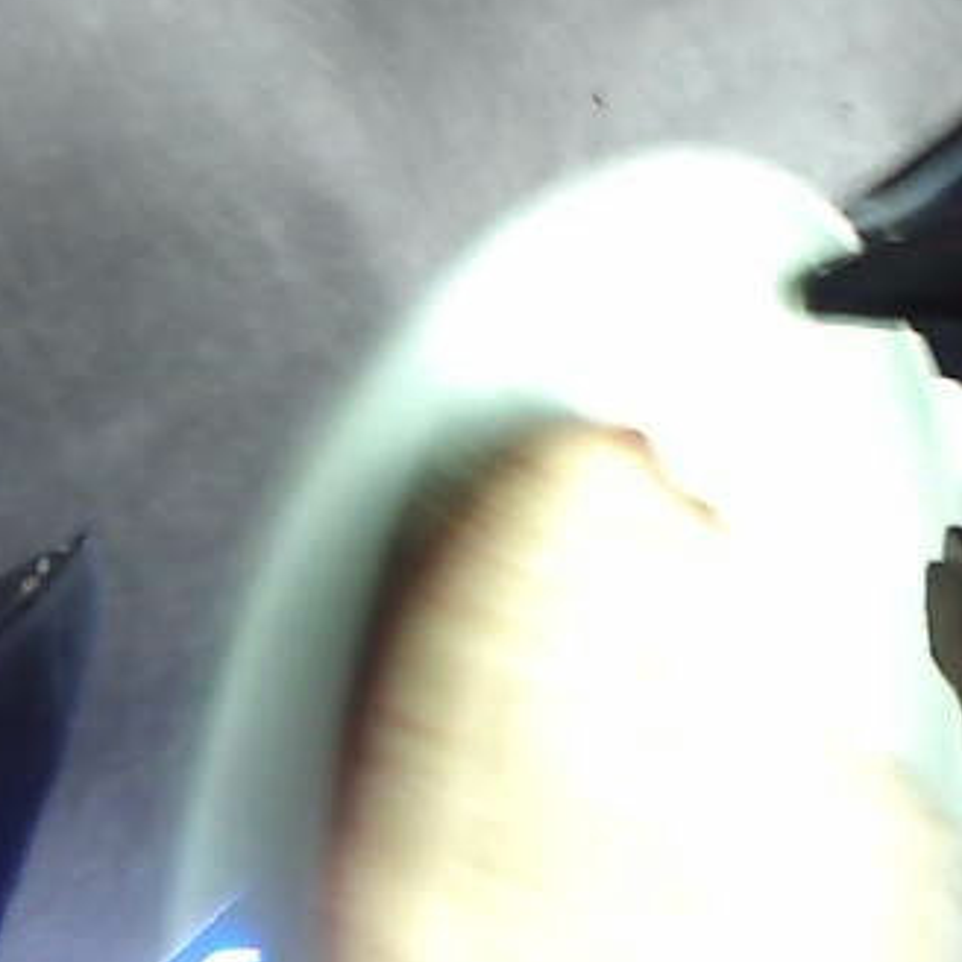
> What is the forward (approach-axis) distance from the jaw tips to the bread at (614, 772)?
Around 1.2 cm.
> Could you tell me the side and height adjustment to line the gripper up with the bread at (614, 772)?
1.1 cm to the right and 3.4 cm down.
